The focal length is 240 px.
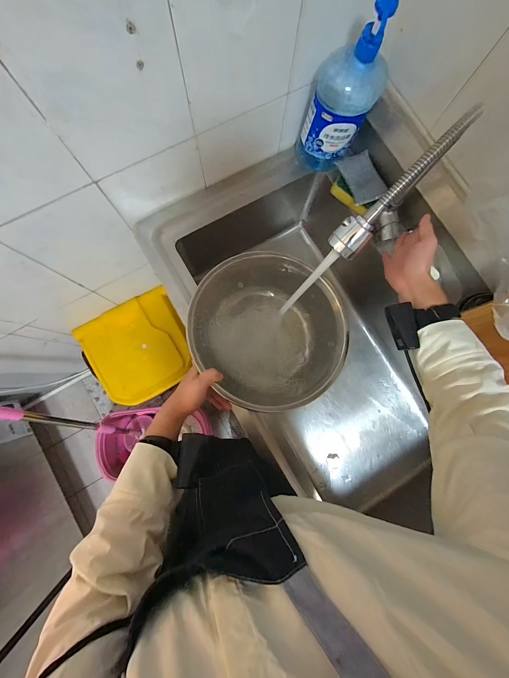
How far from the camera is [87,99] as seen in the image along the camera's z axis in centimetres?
32.2

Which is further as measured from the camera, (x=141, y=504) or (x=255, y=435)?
(x=255, y=435)

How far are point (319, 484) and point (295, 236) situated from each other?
2.643ft

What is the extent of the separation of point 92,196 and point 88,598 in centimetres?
67.7

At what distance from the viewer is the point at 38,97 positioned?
11.67 inches

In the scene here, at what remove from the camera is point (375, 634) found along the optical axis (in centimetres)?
15.4

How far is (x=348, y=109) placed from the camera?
0.443 m

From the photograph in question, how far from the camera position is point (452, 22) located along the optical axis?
0.377 meters

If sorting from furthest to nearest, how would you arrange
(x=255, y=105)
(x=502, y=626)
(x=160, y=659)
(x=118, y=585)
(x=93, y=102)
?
(x=255, y=105) → (x=93, y=102) → (x=118, y=585) → (x=160, y=659) → (x=502, y=626)

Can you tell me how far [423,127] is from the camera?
461mm

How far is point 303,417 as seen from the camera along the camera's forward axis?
0.729m

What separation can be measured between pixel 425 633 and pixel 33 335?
98.4 cm

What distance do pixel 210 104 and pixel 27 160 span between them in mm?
306

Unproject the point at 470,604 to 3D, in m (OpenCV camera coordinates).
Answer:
(0.133, 0.164, 0.151)

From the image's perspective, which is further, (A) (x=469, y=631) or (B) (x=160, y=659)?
(B) (x=160, y=659)

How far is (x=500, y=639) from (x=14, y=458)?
1308 millimetres

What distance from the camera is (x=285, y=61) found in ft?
1.370

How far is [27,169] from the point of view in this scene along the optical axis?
0.389 metres

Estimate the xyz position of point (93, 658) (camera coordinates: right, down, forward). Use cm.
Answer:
(-12.6, 25.1, 19.2)

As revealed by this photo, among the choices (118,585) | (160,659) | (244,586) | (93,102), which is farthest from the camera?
(93,102)

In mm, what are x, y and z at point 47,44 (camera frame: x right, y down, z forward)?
(-225, -321, 266)

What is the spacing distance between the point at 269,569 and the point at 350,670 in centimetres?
7.7

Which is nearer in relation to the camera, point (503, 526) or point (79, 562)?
point (503, 526)
